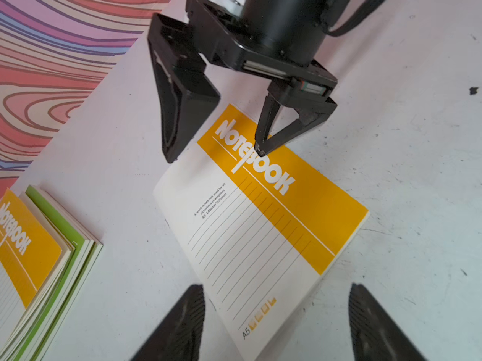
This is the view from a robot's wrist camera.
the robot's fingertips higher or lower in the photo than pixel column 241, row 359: higher
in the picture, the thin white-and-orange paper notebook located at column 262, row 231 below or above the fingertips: above
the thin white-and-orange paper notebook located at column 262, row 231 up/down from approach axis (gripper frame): down: 7.2 cm
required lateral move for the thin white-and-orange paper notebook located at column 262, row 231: left
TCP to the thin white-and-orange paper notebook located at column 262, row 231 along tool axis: 11.3 cm
